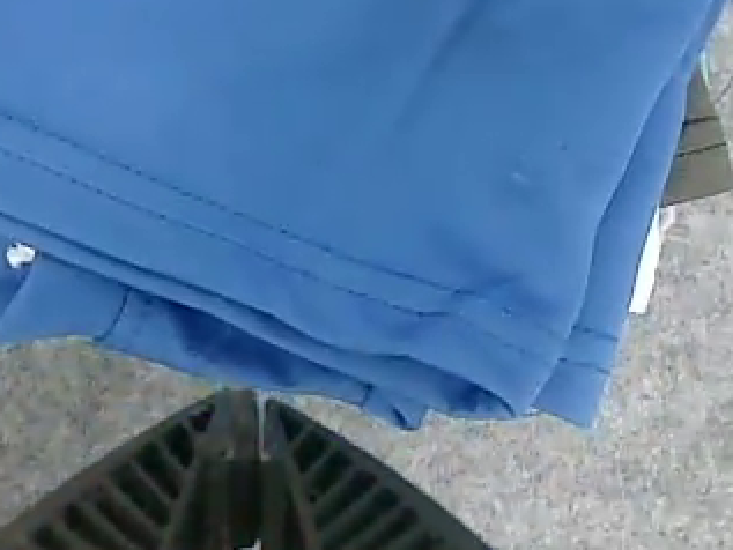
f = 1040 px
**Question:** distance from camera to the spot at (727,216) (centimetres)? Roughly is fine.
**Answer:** 31 centimetres.

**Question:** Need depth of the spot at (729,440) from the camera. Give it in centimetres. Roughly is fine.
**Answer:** 32 centimetres.

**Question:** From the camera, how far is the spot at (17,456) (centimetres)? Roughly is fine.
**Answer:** 27 centimetres.

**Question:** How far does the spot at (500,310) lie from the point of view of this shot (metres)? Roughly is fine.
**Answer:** 0.20 metres.

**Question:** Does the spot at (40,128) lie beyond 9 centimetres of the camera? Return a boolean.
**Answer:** True

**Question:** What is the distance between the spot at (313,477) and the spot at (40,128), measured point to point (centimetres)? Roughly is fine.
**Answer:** 11 centimetres.

